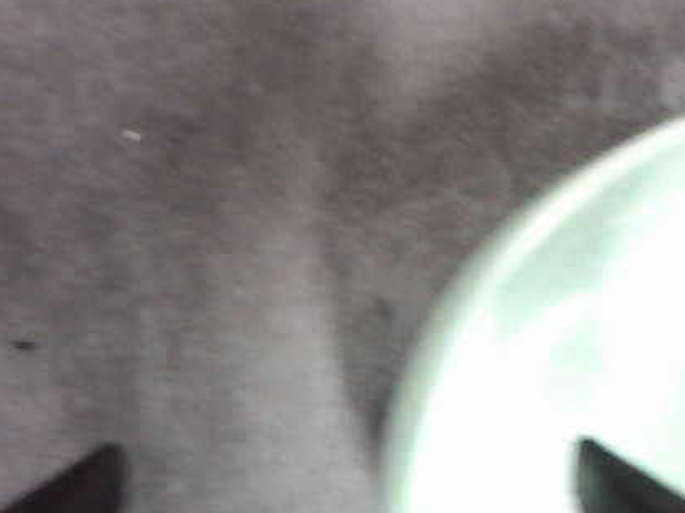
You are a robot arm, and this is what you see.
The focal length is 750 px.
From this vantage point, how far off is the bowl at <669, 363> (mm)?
172 millimetres
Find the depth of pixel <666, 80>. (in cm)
16.9 centimetres
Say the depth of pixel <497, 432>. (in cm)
16.2 centimetres
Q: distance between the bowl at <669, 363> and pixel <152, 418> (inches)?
4.6 inches
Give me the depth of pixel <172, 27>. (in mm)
152 millimetres
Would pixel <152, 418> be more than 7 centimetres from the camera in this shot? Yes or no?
yes
